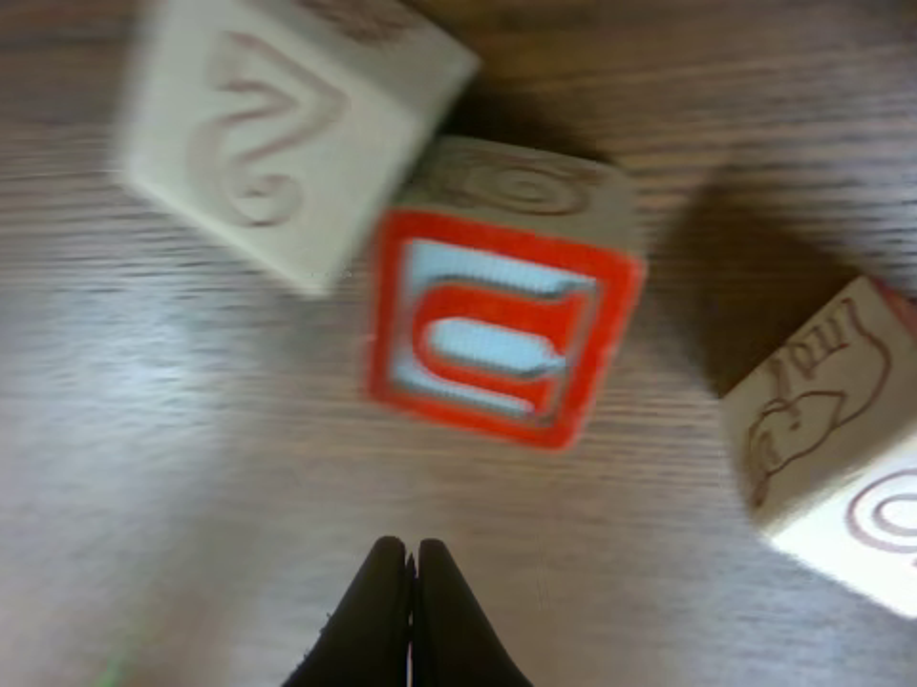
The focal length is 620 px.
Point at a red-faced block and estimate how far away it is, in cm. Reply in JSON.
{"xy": [512, 266], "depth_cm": 7.2}
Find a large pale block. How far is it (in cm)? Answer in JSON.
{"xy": [874, 418], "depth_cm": 7.5}
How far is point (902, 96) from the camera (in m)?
0.078
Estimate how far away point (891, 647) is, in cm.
13.1
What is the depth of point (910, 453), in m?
0.072
